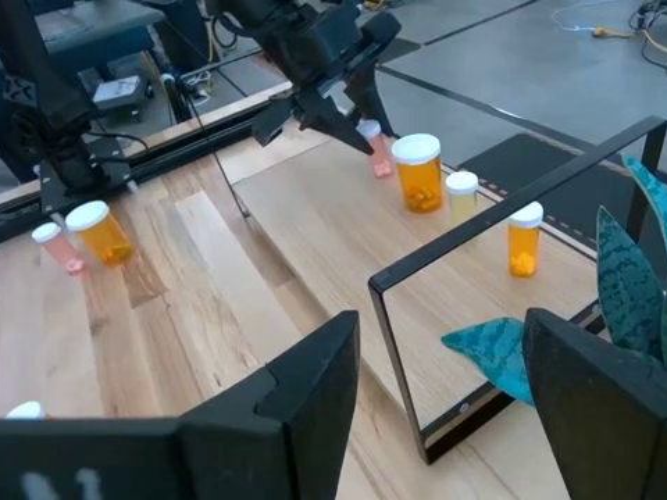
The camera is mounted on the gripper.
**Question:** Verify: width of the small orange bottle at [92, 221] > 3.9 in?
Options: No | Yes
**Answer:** No

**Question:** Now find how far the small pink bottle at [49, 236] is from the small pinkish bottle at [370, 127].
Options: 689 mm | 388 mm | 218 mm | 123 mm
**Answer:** 388 mm

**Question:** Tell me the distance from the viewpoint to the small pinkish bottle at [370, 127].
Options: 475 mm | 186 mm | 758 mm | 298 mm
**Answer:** 475 mm

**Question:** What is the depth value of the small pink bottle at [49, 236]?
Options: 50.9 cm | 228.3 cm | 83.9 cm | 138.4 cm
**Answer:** 50.9 cm

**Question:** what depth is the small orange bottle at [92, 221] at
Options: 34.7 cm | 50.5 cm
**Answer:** 50.5 cm

